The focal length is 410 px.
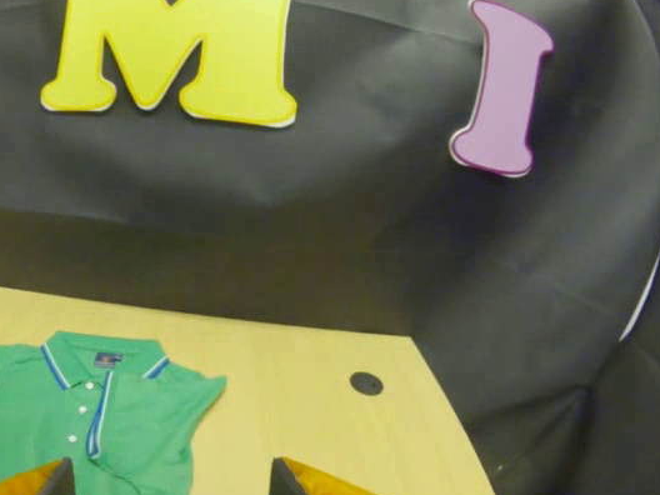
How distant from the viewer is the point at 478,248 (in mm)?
637

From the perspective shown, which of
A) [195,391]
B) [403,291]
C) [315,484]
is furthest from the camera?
[403,291]

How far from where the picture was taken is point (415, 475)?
0.425 m

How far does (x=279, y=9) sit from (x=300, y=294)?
0.480 m

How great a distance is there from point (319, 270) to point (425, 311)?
0.232 m

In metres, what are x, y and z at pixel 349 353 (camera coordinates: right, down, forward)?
(0.039, 0.193, 0.644)

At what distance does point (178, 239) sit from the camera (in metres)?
0.531

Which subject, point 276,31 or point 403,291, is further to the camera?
point 403,291

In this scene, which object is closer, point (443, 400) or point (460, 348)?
point (443, 400)

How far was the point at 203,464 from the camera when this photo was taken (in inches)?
13.79

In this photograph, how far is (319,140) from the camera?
50.9 centimetres

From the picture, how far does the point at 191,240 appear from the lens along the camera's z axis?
0.537 metres

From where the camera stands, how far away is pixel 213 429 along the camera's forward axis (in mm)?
404

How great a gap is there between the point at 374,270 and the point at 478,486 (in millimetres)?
399

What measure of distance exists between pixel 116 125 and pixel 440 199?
0.462m

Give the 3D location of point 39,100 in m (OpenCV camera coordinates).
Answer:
(-0.363, -0.248, 0.404)

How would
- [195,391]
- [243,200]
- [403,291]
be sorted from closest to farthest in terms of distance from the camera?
[195,391] < [243,200] < [403,291]

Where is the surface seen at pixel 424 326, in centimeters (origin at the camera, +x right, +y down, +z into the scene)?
(18.5, 15.8, 72.8)

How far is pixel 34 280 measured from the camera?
0.514m

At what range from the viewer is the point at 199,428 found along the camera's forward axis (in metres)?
0.398

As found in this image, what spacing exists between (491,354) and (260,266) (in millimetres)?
471

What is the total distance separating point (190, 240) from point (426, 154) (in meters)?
0.364

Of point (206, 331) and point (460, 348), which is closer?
point (206, 331)
